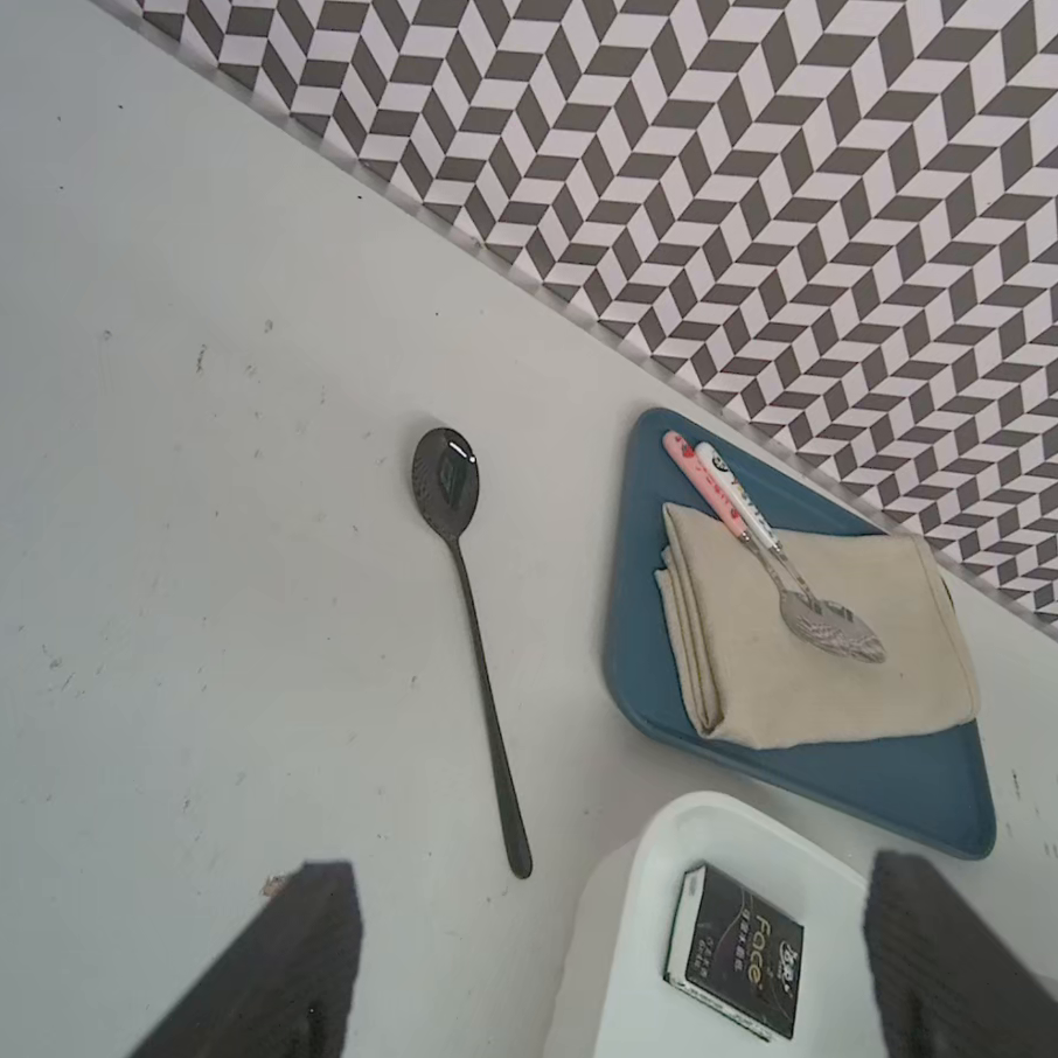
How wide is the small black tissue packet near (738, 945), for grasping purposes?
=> 6.6 cm
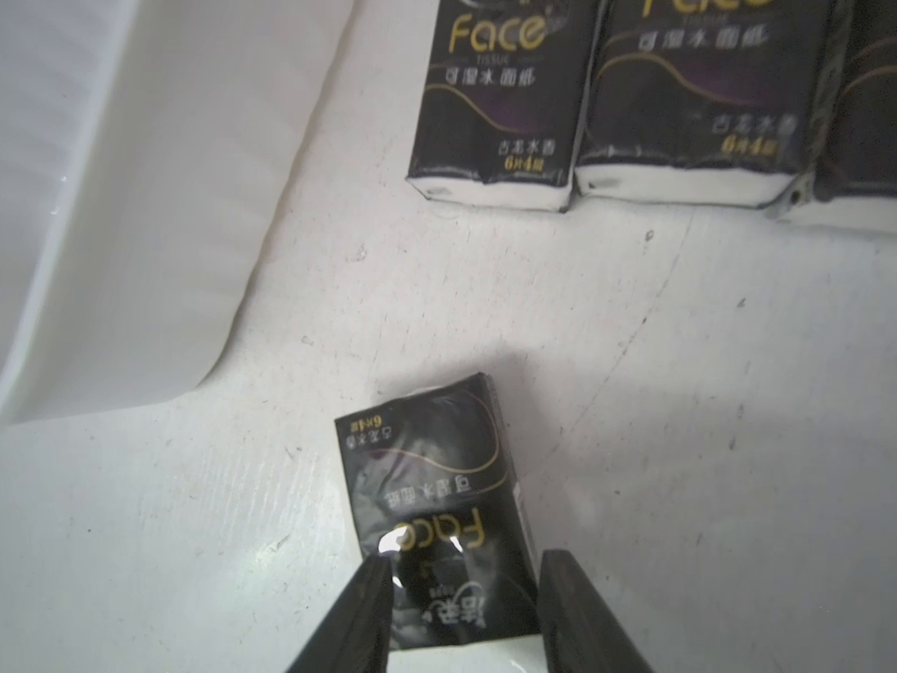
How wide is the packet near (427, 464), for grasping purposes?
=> 4.0 cm
